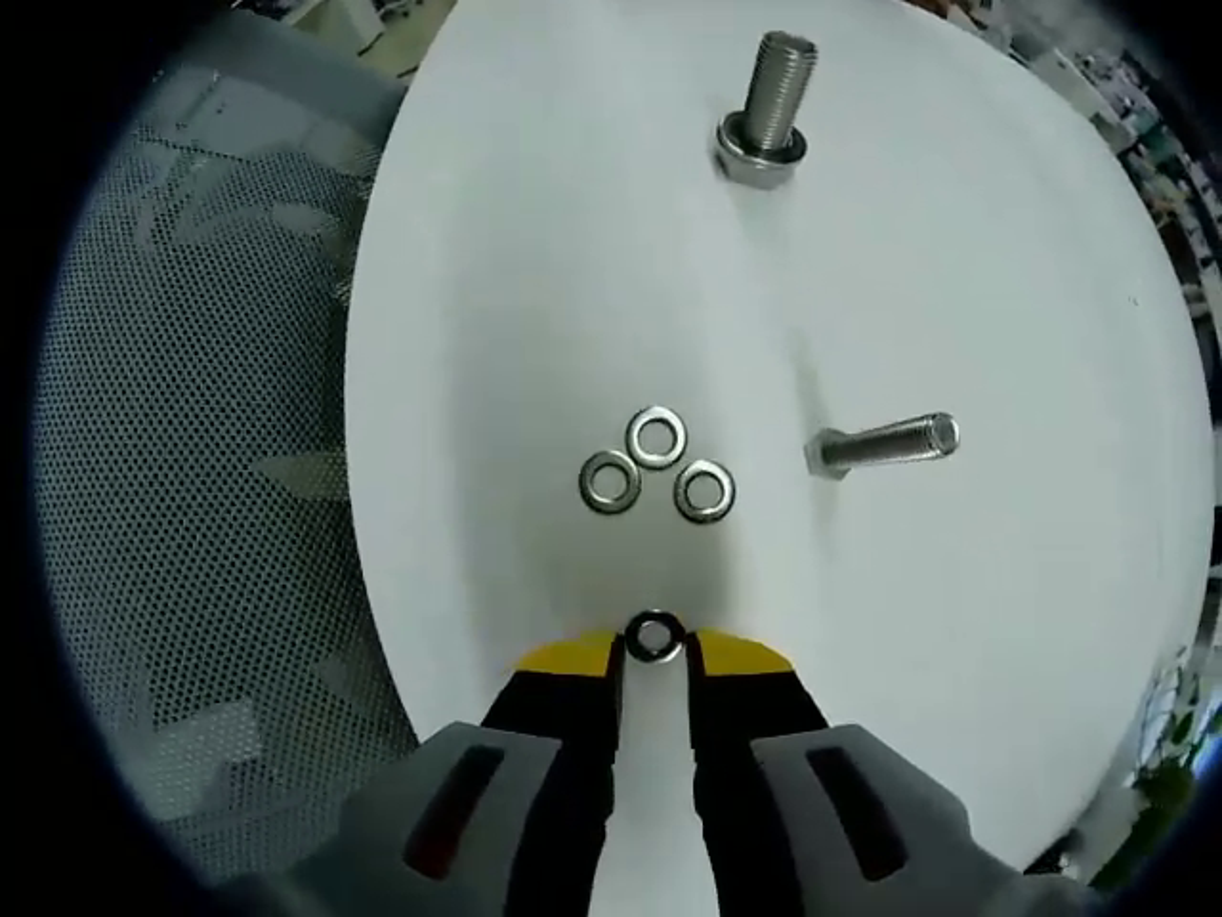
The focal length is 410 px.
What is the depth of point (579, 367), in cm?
13.1
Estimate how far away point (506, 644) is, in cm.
12.5
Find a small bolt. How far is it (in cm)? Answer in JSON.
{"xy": [927, 438], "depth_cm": 7.0}
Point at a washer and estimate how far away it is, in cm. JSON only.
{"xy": [655, 415], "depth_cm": 12.8}
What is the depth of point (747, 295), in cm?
13.2
